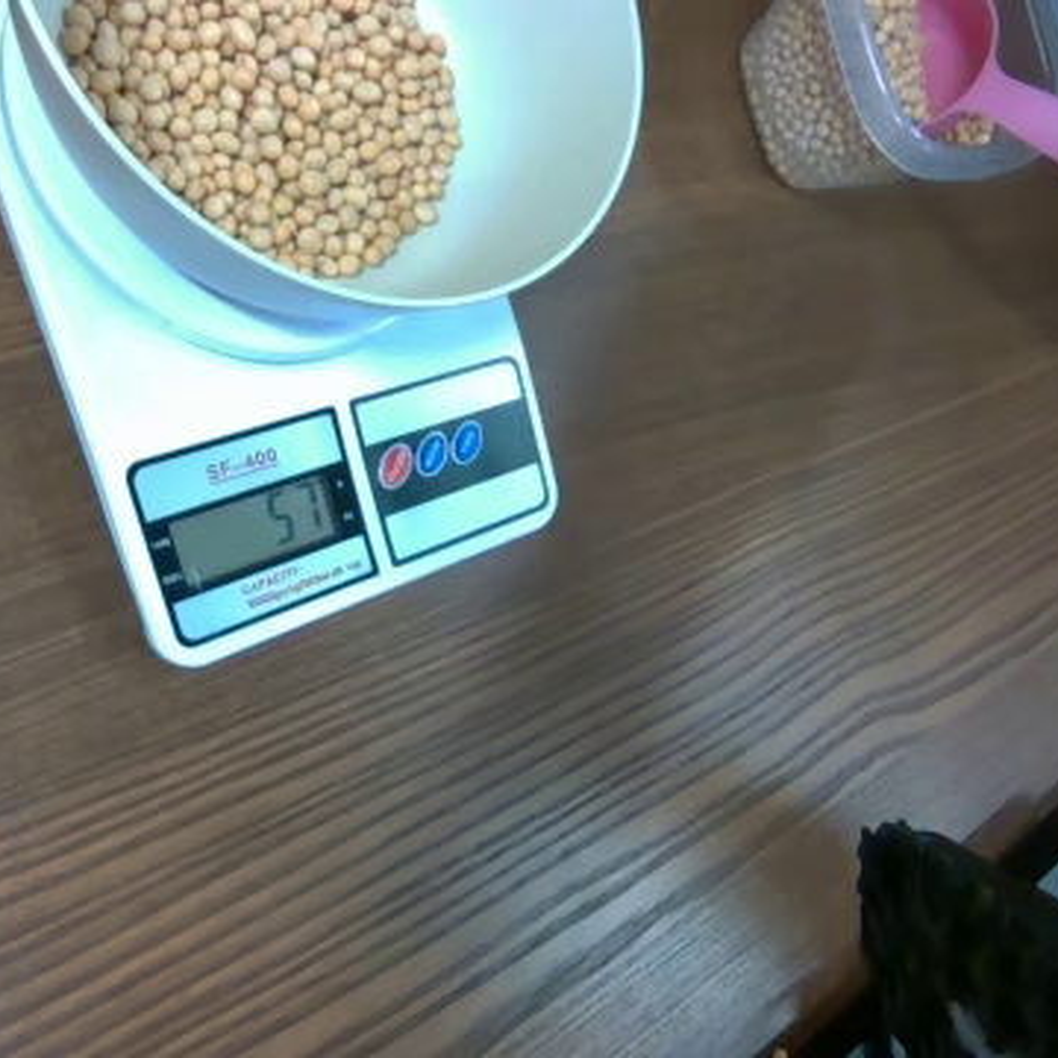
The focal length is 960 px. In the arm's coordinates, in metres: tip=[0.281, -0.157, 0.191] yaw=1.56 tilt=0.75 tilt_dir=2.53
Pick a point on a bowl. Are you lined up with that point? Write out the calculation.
Bowl: pixel (542, 54)
Spot straight below the gripper: (109, 730)
Gap right in the image ≈ 0.102 m
Gap up in the image ≈ 0.203 m
Image right, in the arm's axes = (cos(yaw), sin(yaw)) = (cos(1.56), sin(1.56)) = (0.011, 1.000)
Image up, in the arm's axes = (-sin(yaw), cos(yaw)) = (-1.000, 0.011)
Move = gap right × image right + gap up × image up = 0.102 × (0.011, 1.000) + 0.203 × (-1.000, 0.011) = (-0.202, 0.104) m
Goal = tip + move = (0.281, -0.157) + (-0.202, 0.104) = (0.079, -0.053) m
Distance to move = √((-0.202)² + 0.104²) = 0.227 m
Lined up (within 0.02 m)? 0.227 ≥ 0.02, so no
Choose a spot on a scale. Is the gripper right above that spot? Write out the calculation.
Scale: pixel (318, 456)
Spot straight below the gripper: (109, 730)
Gap right in the image ≈ 0.054 m
Gap up in the image ≈ 0.084 m
Image right, in the arm's axes = (cos(yaw), sin(yaw)) = (cos(1.56), sin(1.56)) = (0.011, 1.000)
Image up, in the arm's axes = (-sin(yaw), cos(yaw)) = (-1.000, 0.011)
Move = gap right × image right + gap up × image up = 0.054 × (0.011, 1.000) + 0.084 × (-1.000, 0.011) = (-0.083, 0.055) m
Goal = tip + move = (0.281, -0.157) + (-0.083, 0.055) = (0.198, -0.102) m
Distance to move = √((-0.083)² + 0.055²) = 0.100 m
Lined up (within 0.02 m)? 0.100 ≥ 0.02, so no
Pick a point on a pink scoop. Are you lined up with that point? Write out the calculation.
Pink scoop: pixel (965, 83)
Spot straight below the gripper: (109, 730)
Gap right in the image ≈ 0.316 m
Gap up in the image ≈ 0.262 m
Image right, in the arm's axes = (cos(yaw), sin(yaw)) = (cos(1.56), sin(1.56)) = (0.011, 1.000)
Image up, in the arm's axes = (-sin(yaw), cos(yaw)) = (-1.000, 0.011)
Move = gap right × image right + gap up × image up = 0.316 × (0.011, 1.000) + 0.262 × (-1.000, 0.011) = (-0.259, 0.319) m
Goal = tip + move = (0.281, -0.157) + (-0.259, 0.319) = (0.022, 0.162) m
Distance to move = √((-0.259)² + 0.319²) = 0.411 m
Lined up (within 0.02 m)? 0.411 ≥ 0.02, so no
